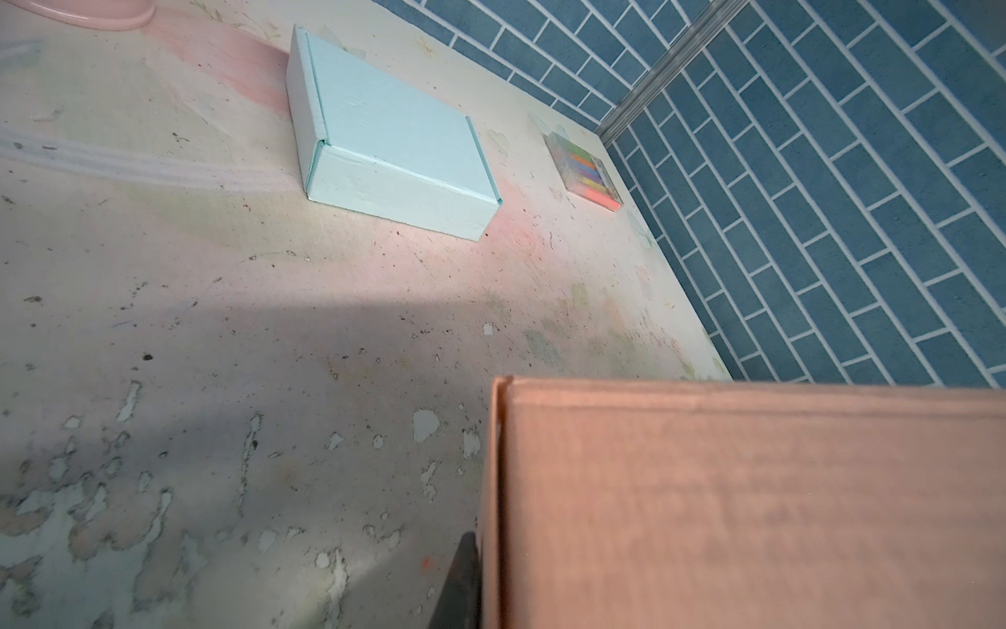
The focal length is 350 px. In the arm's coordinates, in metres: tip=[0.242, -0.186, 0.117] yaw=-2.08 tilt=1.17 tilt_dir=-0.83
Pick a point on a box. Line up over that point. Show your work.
Box: at (389, 151)
Going straight down, the gripper lands at: (345, 573)
Error right in the image ≈ -0.037 m (as if seen from straight overhead; perspective puts the point's pixel right of the landing spot)
Error up in the image ≈ 0.232 m
Image right, in the arm's axes = (cos(yaw), sin(yaw)) = (cos(-2.08), sin(-2.08)) = (-0.487, -0.873)
Image up, in the arm's axes = (-sin(yaw), cos(yaw)) = (0.873, -0.487)
Move = error right · image right + error up · image up = -0.037 · (-0.487, -0.873) + 0.232 · (0.873, -0.487) = (0.221, -0.081) m
Target = tip + move = (0.242, -0.186) + (0.221, -0.081) = (0.463, -0.267) m
Length of the move = √(0.221² + (-0.081)²) = 0.235 m
Lined up to begin with (within 0.02 m)? 0.235 ≥ 0.02, so no
